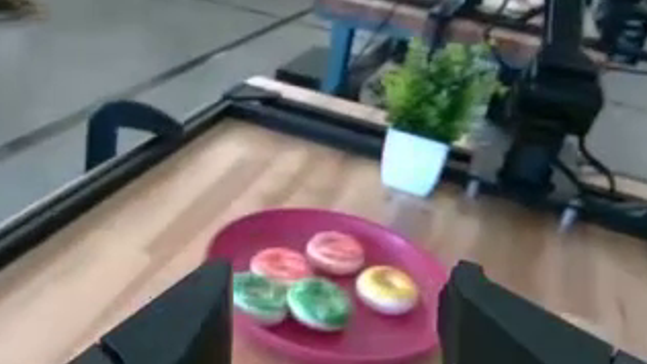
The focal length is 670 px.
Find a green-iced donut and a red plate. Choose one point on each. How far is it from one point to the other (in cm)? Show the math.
Green-iced donut: at (316, 297), depth ≈ 48.3 cm
Red plate: at (379, 342), depth ≈ 48.3 cm
Offset across the image ≈ 5.7 cm
Depth offset = 48.3 - 48.3 = 0.0 cm
Total distance = sqrt(offset across the image^2 + depth offset^2) = sqrt(5.7^2 + 0.0^2) = 5.7 cm
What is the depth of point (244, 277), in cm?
49.4
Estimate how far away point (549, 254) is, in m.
0.661
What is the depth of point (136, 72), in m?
3.829
